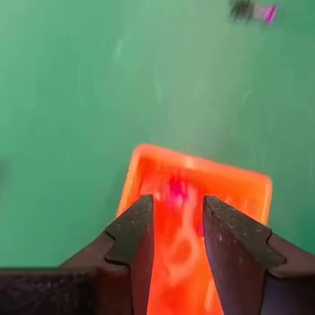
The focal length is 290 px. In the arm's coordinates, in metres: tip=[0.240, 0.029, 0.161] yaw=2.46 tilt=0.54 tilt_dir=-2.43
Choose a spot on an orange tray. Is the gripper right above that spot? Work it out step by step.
Orange tray: pixel (240, 194)
Spot straight below the gripper: (146, 208)
Error right in the image ≈ 0.083 m
Error up in the image ≈ 0.012 m
Image right, in the arm's axes = (cos(yaw), sin(yaw)) = (cos(2.46), sin(2.46)) = (-0.777, 0.630)
Image up, in the arm's axes = (-sin(yaw), cos(yaw)) = (-0.630, -0.777)
Move = error right × image right + error up × image up = 0.083 × (-0.777, 0.630) + 0.012 × (-0.630, -0.777) = (-0.072, 0.043) m
New position = tip + move = (0.240, 0.029) + (-0.072, 0.043) = (0.168, 0.072) m
Length of the move = √((-0.072)² + 0.043²) = 0.084 m
Lined up (within 0.02 m)? 0.084 ≥ 0.02, so no
